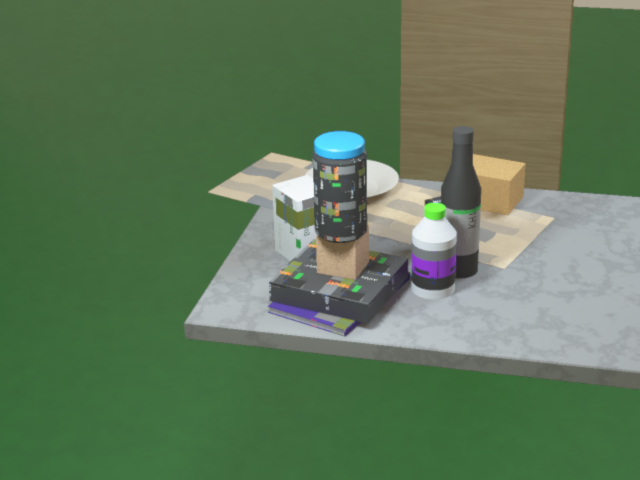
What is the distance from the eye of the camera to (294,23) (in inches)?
239.86

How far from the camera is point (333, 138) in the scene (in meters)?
1.662

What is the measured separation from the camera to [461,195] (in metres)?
1.746

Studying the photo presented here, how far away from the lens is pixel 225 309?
174.5cm

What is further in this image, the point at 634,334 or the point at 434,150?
the point at 434,150

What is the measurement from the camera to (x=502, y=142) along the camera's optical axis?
11.322 ft

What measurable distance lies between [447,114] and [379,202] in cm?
145.6

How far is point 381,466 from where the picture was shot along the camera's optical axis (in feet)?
9.466

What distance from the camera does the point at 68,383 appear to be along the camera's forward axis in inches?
127.33

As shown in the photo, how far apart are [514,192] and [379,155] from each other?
101.37 inches

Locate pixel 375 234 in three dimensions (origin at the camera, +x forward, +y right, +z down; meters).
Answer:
(1.946, 0.091, -0.009)

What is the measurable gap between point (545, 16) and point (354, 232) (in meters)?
1.774

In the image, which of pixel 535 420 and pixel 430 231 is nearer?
pixel 430 231

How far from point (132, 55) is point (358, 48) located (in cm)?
108.3

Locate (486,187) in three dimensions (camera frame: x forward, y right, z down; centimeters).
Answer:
(199.1, 27.8, -8.8)

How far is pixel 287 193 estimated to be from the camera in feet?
5.981
